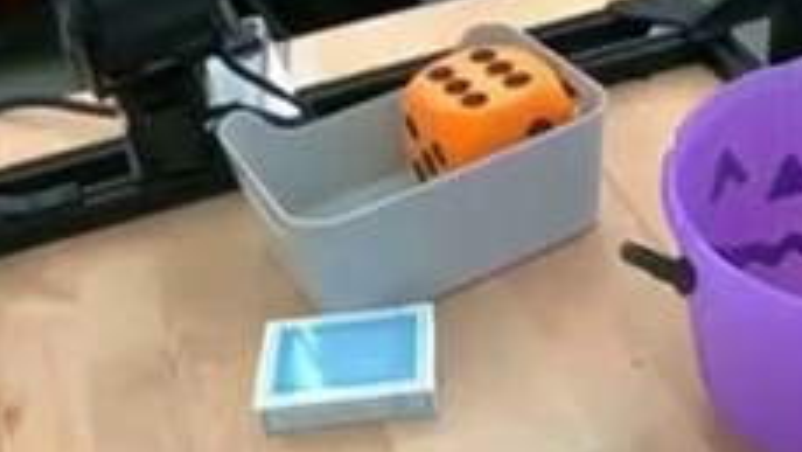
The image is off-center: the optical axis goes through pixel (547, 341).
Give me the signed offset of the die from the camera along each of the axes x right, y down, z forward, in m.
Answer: (-0.036, -0.138, 0.632)
